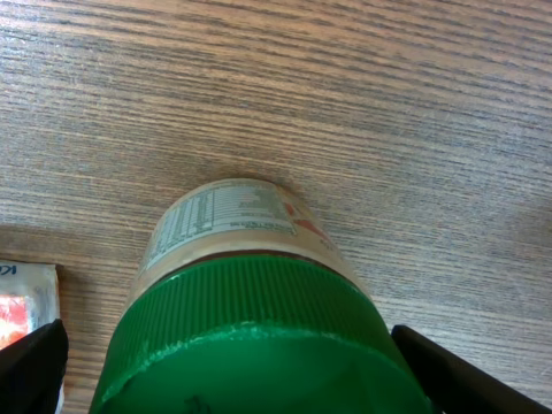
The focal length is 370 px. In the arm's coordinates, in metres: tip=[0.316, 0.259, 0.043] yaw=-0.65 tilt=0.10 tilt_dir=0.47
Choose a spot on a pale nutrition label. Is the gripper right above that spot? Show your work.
Pale nutrition label: at (242, 205)
Spot straight below the gripper: (220, 249)
Error right in the picture ≈ 0.005 m
Error up in the picture ≈ 0.028 m
Picture right, in the arm's axes = (cos(yaw), sin(yaw)) = (cos(-0.65), sin(-0.65)) = (0.796, -0.605)
Picture up, in the arm's axes = (-sin(yaw), cos(yaw)) = (0.605, 0.796)
Move = error right × picture right + error up × picture up = 0.005 × (0.796, -0.605) + 0.028 × (0.605, 0.796) = (0.021, 0.019) m
Target = tip + move = (0.316, 0.259) + (0.021, 0.019) = (0.337, 0.278) m
Length of the move = √(0.021² + 0.019²) = 0.028 m
Lined up (within 0.02 m)? 0.028 ≥ 0.02, so no
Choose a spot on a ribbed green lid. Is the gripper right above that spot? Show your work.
Ribbed green lid: at (251, 335)
Spot straight below the gripper: (220, 249)
Error right in the picture ≈ 0.003 m
Error up in the picture ≈ 0.025 m, after correcting for the viewing angle (in raw pixels, the point is below the landing spot)
Picture right, in the arm's axes = (cos(yaw), sin(yaw)) = (cos(-0.65), sin(-0.65)) = (0.796, -0.605)
Picture up, in the arm's axes = (-sin(yaw), cos(yaw)) = (0.605, 0.796)
Move = error right × picture right + error up × picture up = 0.003 × (0.796, -0.605) + 0.025 × (0.605, 0.796) = (0.018, 0.018) m
Target = tip + move = (0.316, 0.259) + (0.018, 0.018) = (0.334, 0.277) m
Length of the move = √(0.018² + 0.018²) = 0.025 m
Lined up (within 0.02 m)? 0.025 ≥ 0.02, so no
